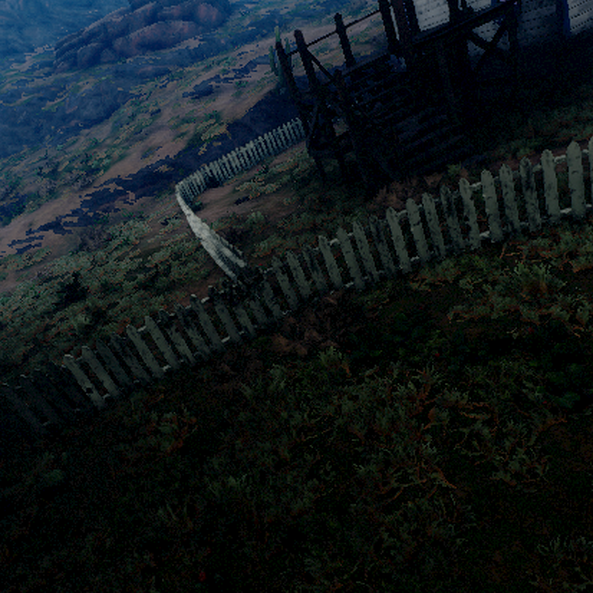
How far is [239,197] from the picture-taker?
16.2 metres

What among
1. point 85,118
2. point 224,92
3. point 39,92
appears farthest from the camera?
point 39,92

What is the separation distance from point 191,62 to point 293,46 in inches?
436

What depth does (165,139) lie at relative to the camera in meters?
26.3

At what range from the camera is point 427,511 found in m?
3.41

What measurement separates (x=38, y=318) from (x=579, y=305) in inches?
494

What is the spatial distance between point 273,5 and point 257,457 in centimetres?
5617

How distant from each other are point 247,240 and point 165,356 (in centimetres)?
529

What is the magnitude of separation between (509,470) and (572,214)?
14.0ft

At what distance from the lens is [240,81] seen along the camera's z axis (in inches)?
1138

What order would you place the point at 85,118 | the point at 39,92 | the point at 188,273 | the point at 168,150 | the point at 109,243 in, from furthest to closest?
the point at 39,92 > the point at 85,118 > the point at 168,150 > the point at 109,243 > the point at 188,273

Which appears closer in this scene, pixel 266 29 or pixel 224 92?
pixel 224 92

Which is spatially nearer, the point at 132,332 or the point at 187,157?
the point at 132,332

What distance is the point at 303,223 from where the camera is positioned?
10652mm

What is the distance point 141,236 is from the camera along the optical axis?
1683 centimetres

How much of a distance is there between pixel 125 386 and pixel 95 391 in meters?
0.44

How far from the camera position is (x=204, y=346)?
6.75m

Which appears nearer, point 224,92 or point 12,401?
point 12,401

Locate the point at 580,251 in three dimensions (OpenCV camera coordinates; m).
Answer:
(3.26, -0.49, 5.69)

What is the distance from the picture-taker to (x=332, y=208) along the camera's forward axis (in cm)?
1081

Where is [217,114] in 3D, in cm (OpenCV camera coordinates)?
(-452, -1002, 2592)

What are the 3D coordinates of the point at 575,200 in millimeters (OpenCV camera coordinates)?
(3555, -1211, 6371)

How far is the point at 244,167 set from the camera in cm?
2032
